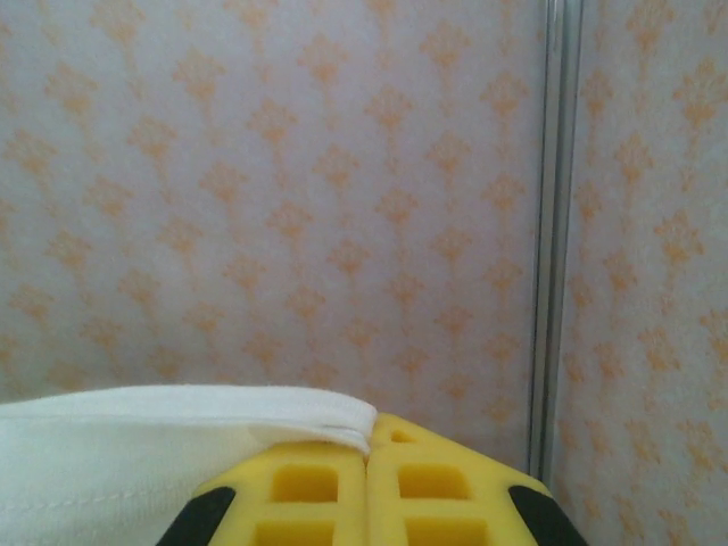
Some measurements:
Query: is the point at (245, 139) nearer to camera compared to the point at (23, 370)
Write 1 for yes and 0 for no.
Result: 1
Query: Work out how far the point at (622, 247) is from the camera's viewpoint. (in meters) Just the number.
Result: 0.491
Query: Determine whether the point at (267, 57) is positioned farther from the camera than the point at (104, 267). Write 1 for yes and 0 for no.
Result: 0
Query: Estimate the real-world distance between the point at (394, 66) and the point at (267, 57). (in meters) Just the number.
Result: 0.145
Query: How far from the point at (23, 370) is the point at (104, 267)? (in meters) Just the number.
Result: 0.208
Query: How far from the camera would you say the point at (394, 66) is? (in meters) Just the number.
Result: 0.519
